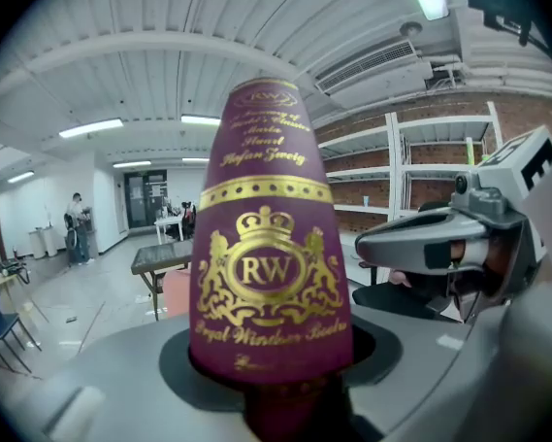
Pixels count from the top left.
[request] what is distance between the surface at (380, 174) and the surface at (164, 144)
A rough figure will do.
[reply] 4.97 meters
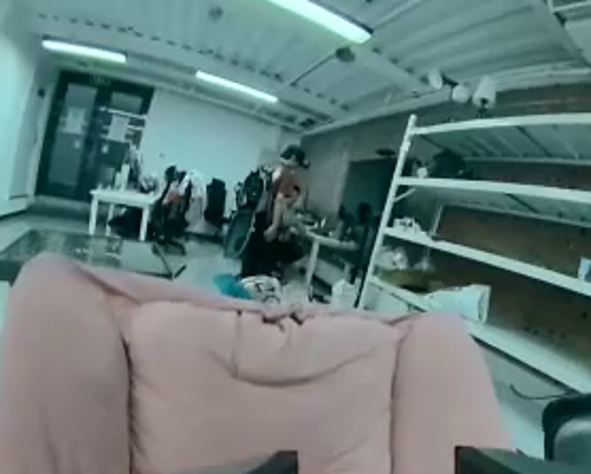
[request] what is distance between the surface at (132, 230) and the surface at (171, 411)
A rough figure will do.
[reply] 3.83 meters
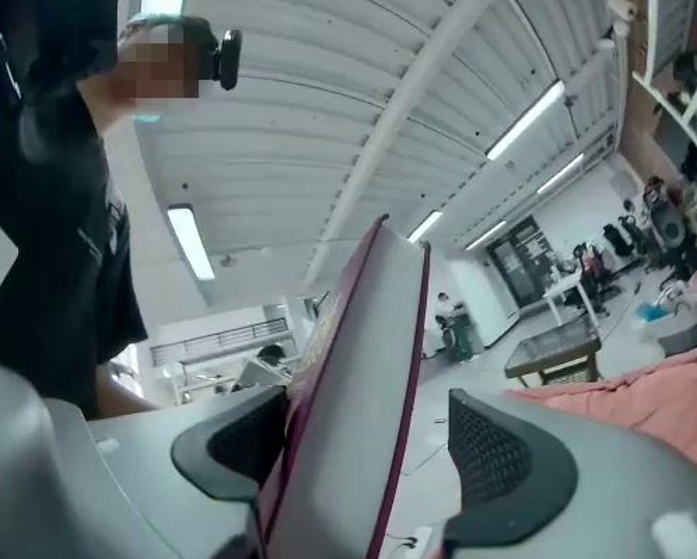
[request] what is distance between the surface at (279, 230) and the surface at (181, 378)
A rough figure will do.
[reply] 2.72 meters
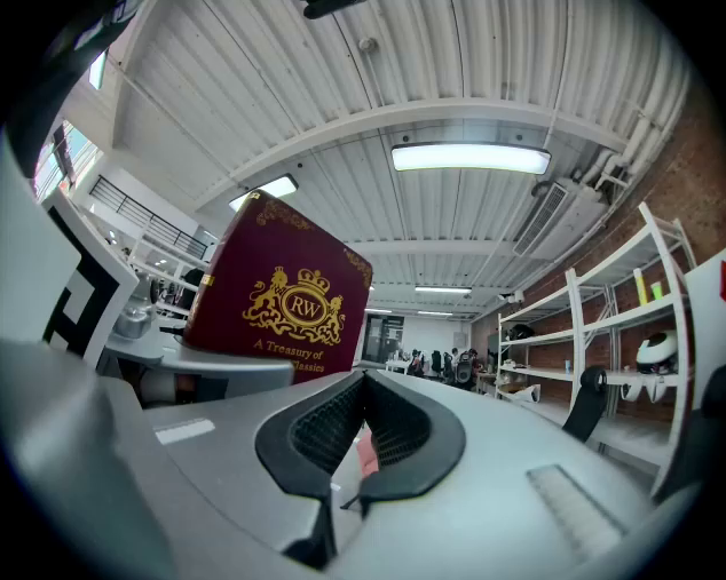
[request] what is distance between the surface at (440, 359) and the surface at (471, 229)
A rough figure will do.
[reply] 4.62 meters
